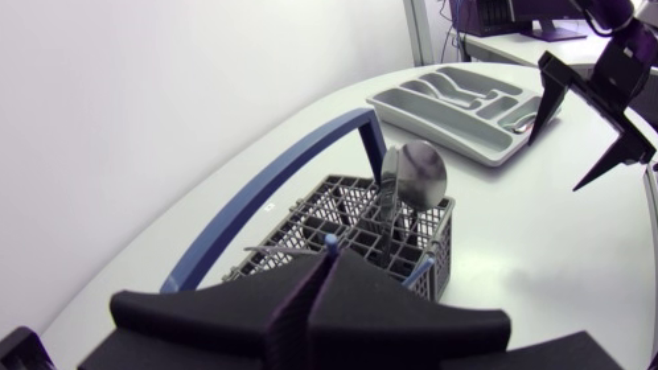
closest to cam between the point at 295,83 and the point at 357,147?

It looks like the point at 357,147 is nearer.

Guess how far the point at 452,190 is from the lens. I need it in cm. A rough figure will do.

43 cm or so.

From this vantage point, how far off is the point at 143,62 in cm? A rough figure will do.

About 53 cm from the camera.

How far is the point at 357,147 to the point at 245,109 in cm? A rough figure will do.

34 cm or so.

